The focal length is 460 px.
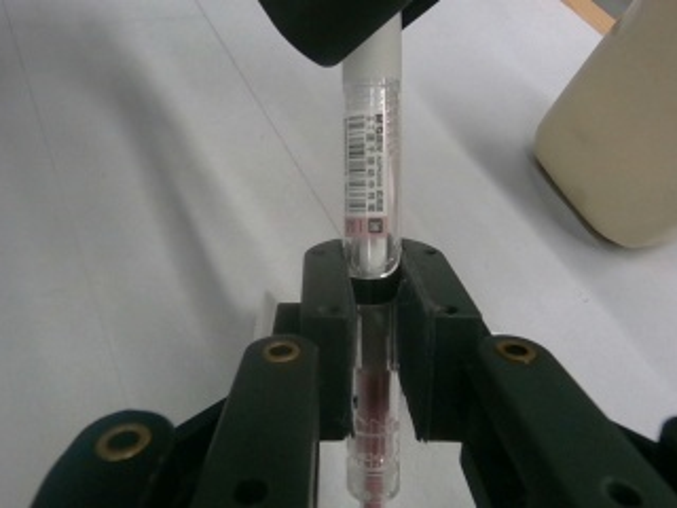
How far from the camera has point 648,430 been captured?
0.171 m

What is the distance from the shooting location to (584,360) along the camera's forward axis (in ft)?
0.595

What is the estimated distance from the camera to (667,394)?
0.598ft

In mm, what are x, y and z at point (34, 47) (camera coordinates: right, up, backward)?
(-135, 92, -200)

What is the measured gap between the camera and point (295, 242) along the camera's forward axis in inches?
7.01

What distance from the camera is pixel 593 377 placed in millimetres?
178

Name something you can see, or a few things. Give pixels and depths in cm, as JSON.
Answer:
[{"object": "pen", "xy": [369, 178], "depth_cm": 8.5}]

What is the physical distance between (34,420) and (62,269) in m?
0.048

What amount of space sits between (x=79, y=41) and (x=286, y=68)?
9.8cm

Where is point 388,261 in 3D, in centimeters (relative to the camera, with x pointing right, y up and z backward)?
(1.0, -0.1, -9.0)

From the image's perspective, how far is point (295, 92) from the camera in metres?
0.228

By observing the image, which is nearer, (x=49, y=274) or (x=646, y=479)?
(x=646, y=479)

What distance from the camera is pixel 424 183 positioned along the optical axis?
21.5cm

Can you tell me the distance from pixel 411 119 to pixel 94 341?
18.0 cm

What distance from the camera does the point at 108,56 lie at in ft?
0.686

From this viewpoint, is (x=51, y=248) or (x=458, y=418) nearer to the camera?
(x=458, y=418)

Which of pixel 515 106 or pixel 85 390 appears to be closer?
pixel 85 390

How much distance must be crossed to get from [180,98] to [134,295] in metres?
0.101
